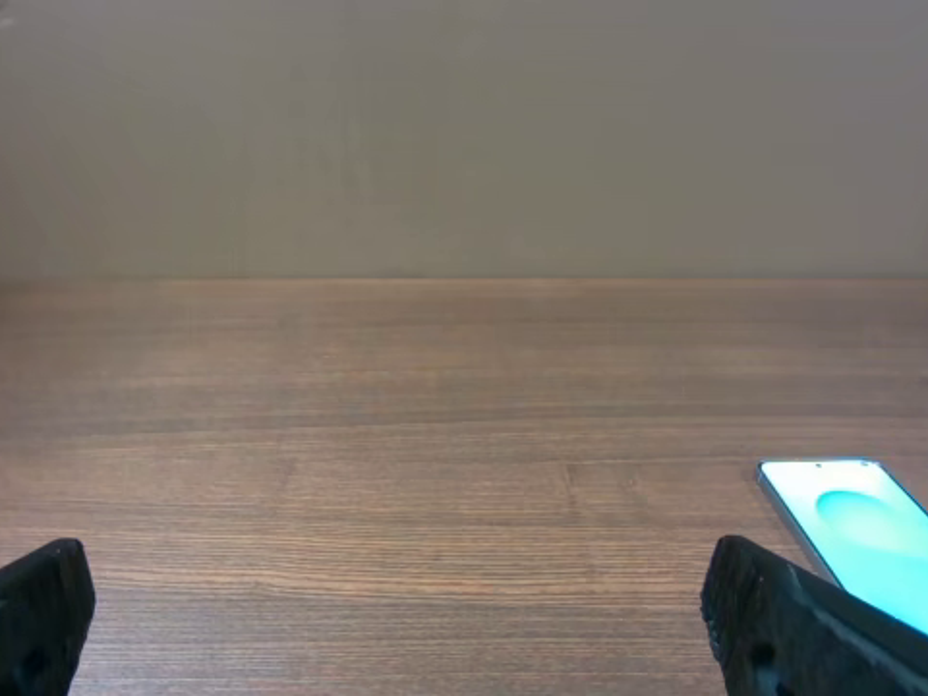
I need the approach-axis distance from the fingertips to the phone. Tell me briefly. 16.9 cm.
How far to the left or right of where the gripper is pointing is the phone? Tell me briefly. Probably 24.1 cm right.
